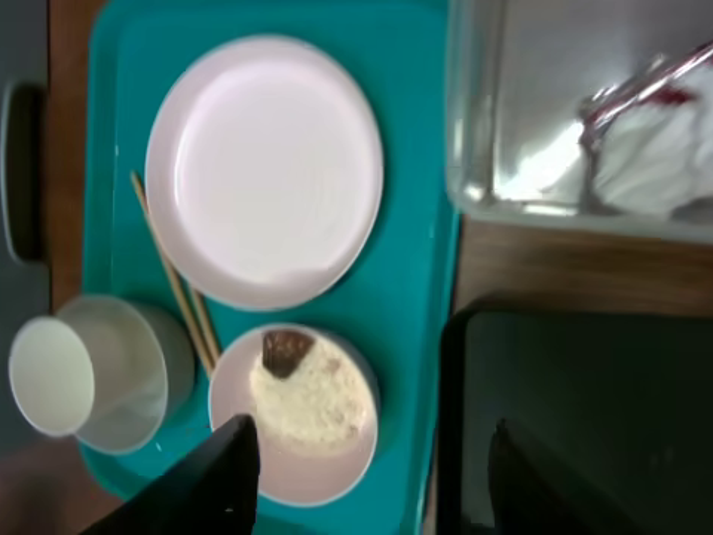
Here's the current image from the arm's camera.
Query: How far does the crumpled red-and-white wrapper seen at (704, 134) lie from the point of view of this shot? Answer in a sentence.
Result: The camera is separated from the crumpled red-and-white wrapper seen at (704, 134) by 215 millimetres.
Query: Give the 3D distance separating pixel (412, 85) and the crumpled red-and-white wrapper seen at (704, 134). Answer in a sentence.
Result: Measured point to point, pixel (412, 85) and the crumpled red-and-white wrapper seen at (704, 134) are 170 millimetres apart.
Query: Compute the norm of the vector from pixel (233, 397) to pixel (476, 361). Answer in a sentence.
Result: The distance of pixel (233, 397) from pixel (476, 361) is about 173 millimetres.
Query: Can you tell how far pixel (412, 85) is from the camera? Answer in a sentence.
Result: The estimated depth of pixel (412, 85) from the camera is 316 millimetres.
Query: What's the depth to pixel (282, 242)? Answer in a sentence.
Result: By my estimate, pixel (282, 242) is 351 millimetres from the camera.
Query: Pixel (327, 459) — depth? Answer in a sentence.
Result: The camera is separated from pixel (327, 459) by 344 millimetres.
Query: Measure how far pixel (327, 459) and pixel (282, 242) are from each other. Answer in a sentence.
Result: Taking depth into account, pixel (327, 459) and pixel (282, 242) are 158 millimetres apart.
